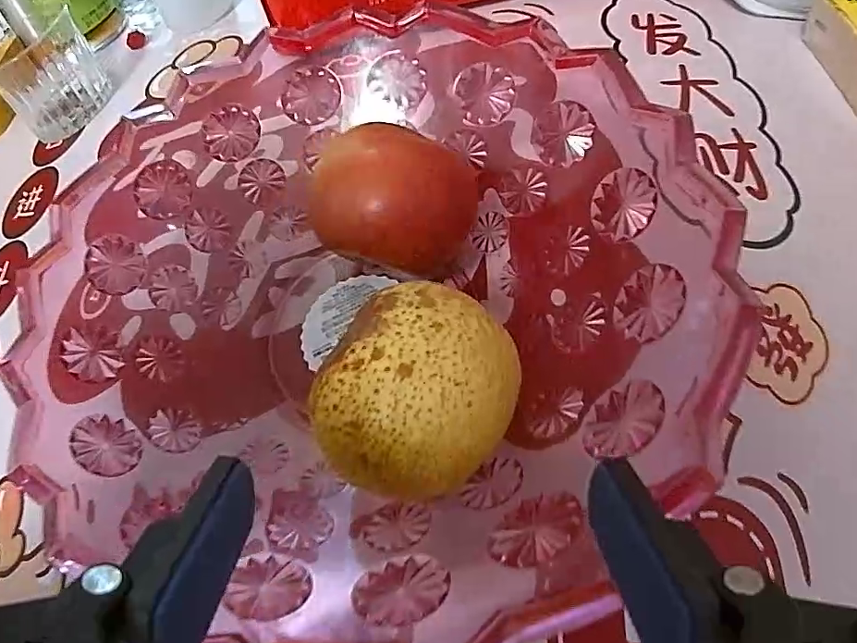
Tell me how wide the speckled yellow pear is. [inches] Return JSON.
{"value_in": 2.2}
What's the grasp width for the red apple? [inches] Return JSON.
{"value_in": 2.6}
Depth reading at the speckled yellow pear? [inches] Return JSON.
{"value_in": 6.1}
